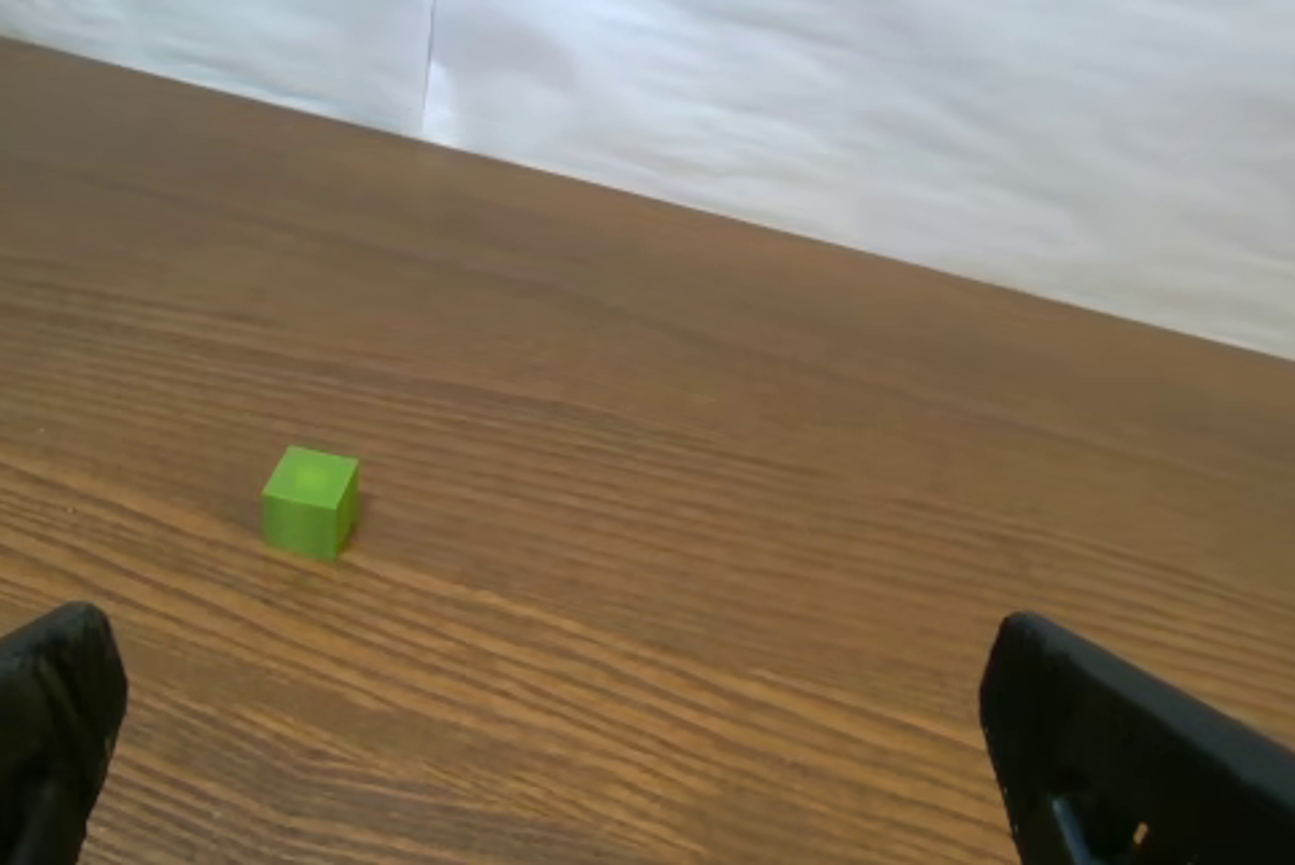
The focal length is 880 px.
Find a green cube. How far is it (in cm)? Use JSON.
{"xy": [316, 478], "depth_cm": 31.5}
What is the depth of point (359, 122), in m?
0.646
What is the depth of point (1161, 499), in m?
0.429
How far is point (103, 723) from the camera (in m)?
0.096
